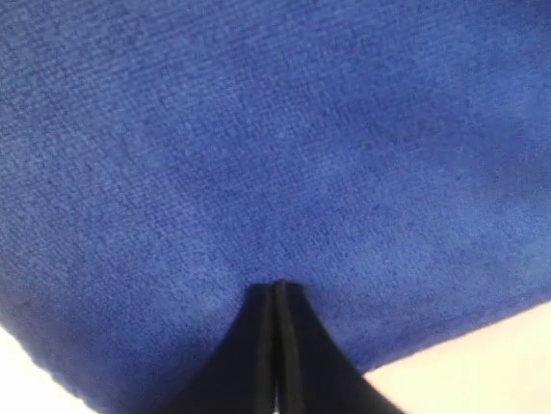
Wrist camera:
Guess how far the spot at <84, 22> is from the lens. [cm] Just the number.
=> 8.4
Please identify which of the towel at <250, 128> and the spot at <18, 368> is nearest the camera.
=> towel at <250, 128>
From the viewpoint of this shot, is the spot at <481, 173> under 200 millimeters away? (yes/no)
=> yes
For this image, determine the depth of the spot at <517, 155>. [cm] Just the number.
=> 11.2
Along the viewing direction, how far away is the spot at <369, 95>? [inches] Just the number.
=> 3.9
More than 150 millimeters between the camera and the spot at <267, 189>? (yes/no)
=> no
